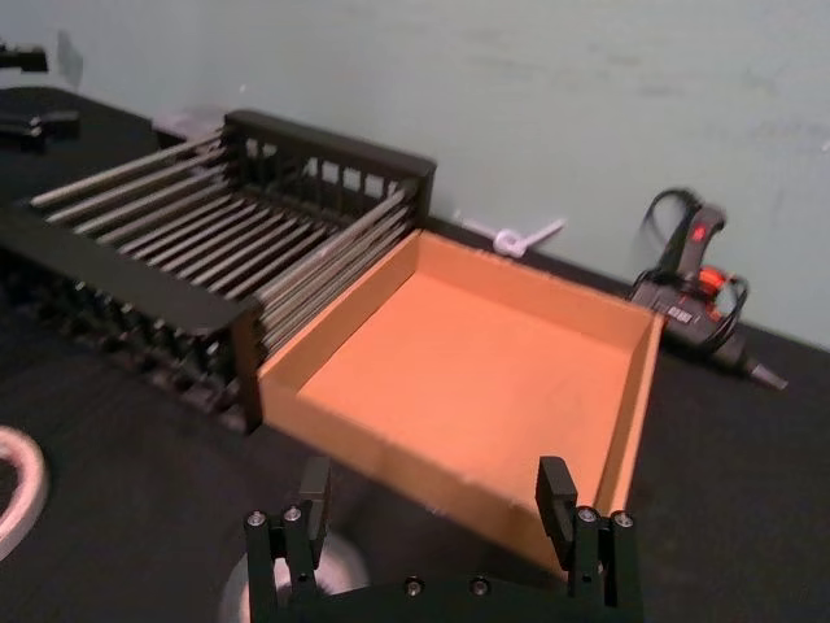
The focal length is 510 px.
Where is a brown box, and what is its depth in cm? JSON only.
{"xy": [462, 364], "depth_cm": 36.2}
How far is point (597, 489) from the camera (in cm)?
29.0
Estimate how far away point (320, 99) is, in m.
0.549
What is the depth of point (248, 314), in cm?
25.4
